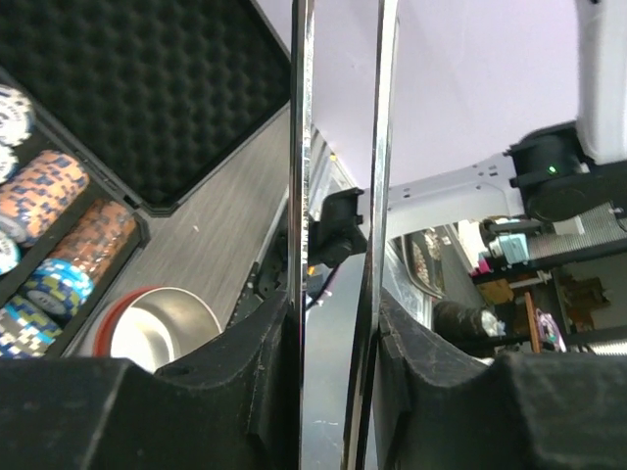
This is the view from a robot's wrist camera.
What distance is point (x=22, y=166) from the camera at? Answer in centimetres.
31.7 centimetres.

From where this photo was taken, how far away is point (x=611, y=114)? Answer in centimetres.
36.4 centimetres.

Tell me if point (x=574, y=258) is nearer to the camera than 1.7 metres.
Nope.

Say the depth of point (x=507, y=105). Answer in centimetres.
73.6 centimetres.

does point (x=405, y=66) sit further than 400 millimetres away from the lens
Yep.

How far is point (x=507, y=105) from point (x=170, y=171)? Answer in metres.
0.605 metres.

